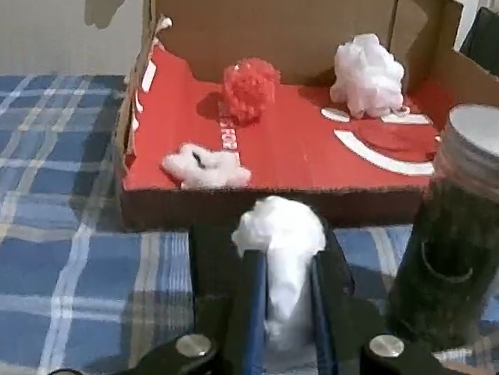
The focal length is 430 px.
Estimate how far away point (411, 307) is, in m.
0.213
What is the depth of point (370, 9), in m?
0.487
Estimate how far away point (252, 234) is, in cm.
12.2
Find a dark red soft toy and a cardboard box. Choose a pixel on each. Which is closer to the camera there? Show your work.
Dark red soft toy: at (249, 84), depth ≈ 40.1 cm
Cardboard box: at (229, 14), depth ≈ 46.2 cm
Depths: 40.1 < 46.2
Closer to the camera: dark red soft toy
